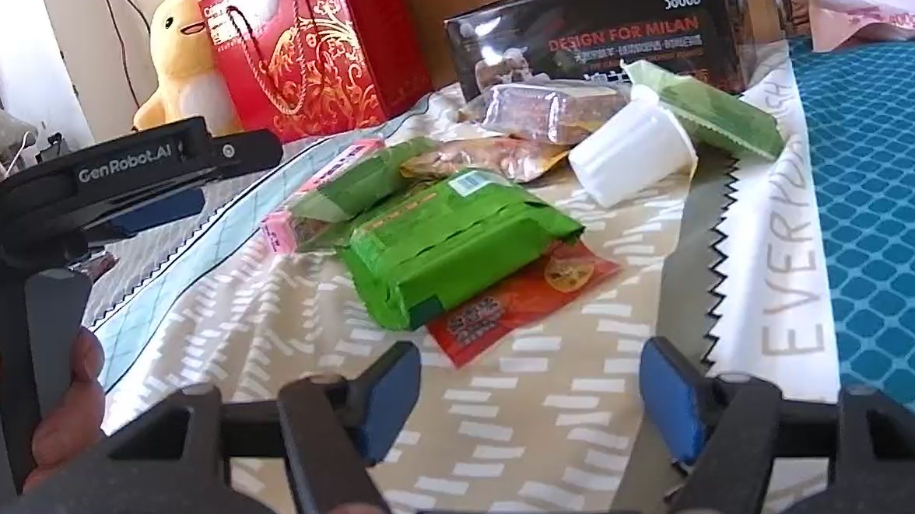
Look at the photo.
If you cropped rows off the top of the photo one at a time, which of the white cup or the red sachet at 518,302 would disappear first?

the white cup

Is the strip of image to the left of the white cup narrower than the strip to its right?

no

